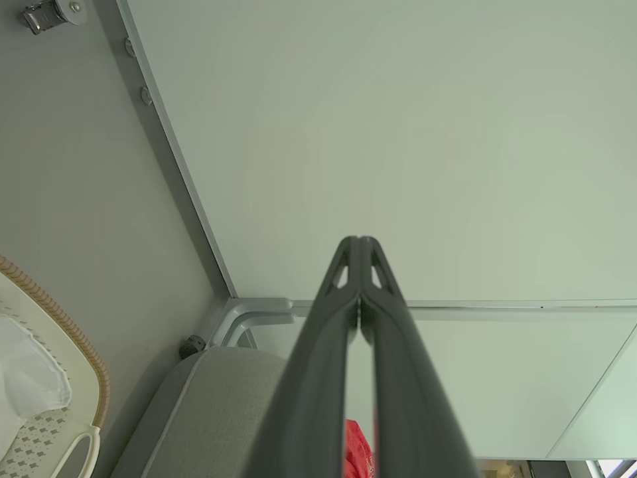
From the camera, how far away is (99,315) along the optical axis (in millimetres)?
630

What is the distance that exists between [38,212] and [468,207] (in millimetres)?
800

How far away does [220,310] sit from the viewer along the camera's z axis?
1.028 metres

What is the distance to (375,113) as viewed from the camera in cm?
65.5

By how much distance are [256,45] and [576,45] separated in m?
0.564

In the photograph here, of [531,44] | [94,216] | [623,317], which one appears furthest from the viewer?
[623,317]

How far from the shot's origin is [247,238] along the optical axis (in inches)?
33.45

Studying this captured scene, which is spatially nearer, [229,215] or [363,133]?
[363,133]

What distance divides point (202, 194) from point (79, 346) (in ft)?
1.491

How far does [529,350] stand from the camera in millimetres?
847

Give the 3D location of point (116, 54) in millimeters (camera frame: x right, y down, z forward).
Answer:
(-416, -380, 702)

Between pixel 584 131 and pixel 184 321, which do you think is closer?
pixel 584 131

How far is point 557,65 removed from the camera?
52.6 cm

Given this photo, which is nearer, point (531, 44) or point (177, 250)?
point (531, 44)

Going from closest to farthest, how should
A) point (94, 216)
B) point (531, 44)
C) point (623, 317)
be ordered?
point (531, 44) → point (94, 216) → point (623, 317)

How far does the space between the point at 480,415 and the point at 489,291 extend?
20.71 inches

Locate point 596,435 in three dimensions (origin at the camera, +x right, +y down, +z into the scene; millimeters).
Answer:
(980, 695, 988)

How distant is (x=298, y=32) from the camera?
1.978ft

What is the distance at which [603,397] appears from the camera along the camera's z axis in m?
0.887

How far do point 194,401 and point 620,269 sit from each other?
1031mm

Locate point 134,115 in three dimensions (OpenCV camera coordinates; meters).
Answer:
(-0.400, -0.270, 0.746)

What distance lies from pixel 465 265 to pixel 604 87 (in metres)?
0.451

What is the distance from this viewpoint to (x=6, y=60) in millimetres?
506
